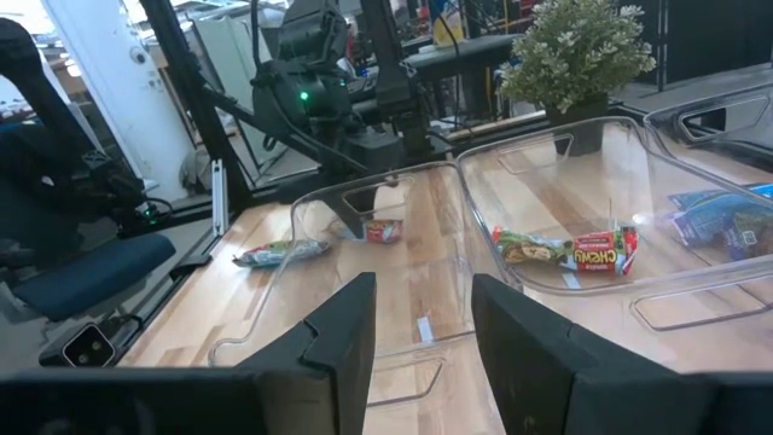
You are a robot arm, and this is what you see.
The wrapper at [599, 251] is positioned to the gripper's right.
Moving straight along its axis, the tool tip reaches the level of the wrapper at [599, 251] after 0.221 metres.
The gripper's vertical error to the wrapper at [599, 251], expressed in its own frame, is 0.095 metres down.
